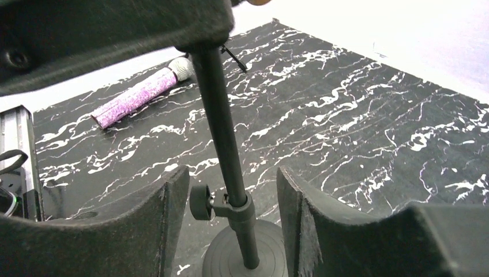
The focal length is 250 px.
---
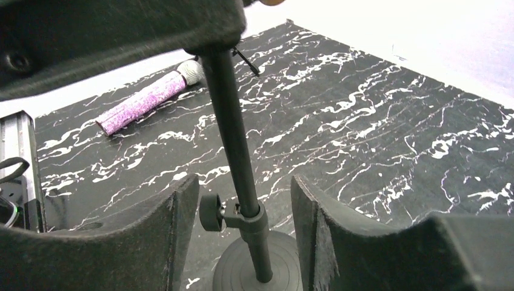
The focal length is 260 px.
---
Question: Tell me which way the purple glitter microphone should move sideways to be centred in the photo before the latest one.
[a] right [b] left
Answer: [a] right

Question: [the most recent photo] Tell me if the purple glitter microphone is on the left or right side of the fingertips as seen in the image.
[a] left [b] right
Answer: [a] left

